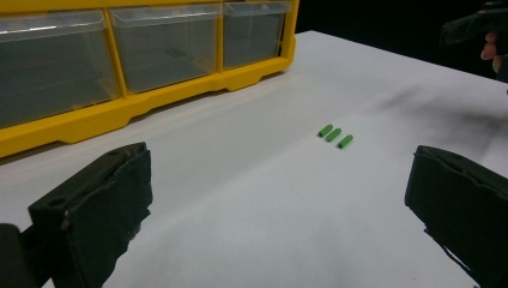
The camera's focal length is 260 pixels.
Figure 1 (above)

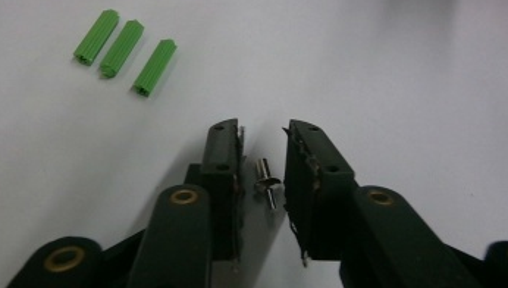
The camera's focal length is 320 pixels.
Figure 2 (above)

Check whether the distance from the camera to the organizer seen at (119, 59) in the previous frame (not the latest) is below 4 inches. no
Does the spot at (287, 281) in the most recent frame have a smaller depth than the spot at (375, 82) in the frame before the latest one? yes
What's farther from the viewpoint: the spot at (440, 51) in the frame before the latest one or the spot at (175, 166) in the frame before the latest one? the spot at (440, 51) in the frame before the latest one
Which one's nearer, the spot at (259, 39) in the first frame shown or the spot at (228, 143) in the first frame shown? the spot at (228, 143) in the first frame shown
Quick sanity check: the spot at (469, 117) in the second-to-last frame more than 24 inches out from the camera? no
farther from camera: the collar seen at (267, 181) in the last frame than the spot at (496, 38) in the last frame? no
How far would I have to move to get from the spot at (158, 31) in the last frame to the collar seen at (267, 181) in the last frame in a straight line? 3.0 inches
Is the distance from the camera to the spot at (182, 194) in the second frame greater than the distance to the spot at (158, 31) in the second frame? no
